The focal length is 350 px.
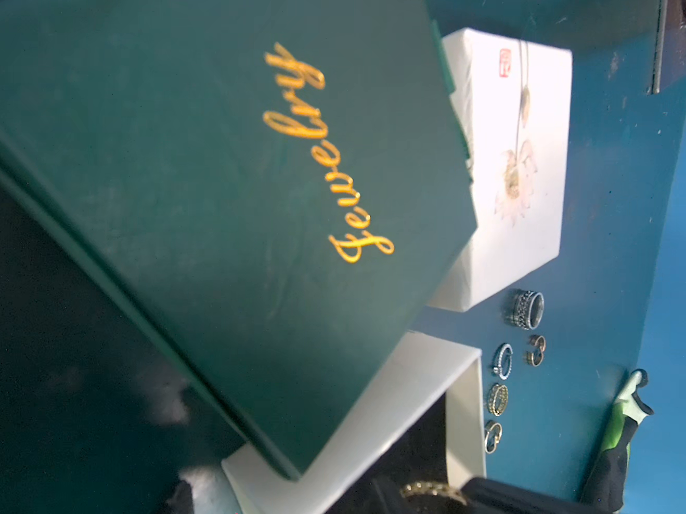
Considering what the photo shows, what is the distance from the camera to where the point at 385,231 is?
3.22 inches

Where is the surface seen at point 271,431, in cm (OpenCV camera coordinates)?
(-1.4, 3.1, 6.3)

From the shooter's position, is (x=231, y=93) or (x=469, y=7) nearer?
(x=231, y=93)

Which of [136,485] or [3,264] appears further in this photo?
[136,485]

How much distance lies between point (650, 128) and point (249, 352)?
442 millimetres

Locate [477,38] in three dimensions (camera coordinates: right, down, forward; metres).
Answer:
(0.039, -0.062, 0.119)

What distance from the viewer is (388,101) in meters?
0.080

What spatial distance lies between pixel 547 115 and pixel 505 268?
6.0cm

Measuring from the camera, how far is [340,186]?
7.2 centimetres

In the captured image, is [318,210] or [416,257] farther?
[416,257]

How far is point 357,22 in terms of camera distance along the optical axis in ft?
0.233

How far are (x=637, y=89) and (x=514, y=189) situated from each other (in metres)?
0.266

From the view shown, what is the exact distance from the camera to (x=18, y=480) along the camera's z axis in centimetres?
6.0

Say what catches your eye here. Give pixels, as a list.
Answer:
- gold beaded ring (431, 489)

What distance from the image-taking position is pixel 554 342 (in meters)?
0.276

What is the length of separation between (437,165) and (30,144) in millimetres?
83

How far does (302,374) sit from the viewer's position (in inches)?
2.65

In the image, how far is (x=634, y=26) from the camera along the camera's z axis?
29.9cm
